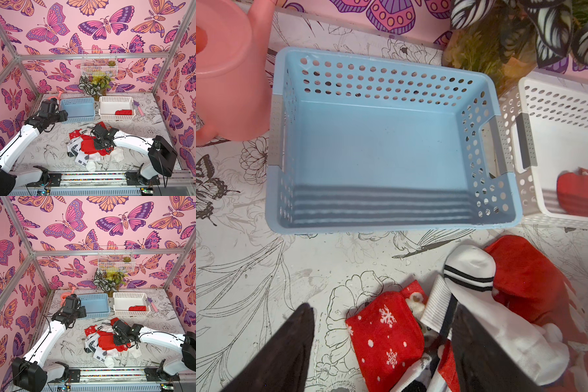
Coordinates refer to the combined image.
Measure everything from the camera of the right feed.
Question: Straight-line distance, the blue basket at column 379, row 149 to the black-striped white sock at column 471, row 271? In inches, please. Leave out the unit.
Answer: 8.4

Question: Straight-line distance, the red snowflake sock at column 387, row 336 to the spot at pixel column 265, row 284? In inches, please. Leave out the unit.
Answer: 6.1

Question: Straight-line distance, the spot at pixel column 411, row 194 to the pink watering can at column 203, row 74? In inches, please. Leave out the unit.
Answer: 10.5

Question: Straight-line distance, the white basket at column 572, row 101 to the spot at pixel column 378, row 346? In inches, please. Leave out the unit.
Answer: 18.7

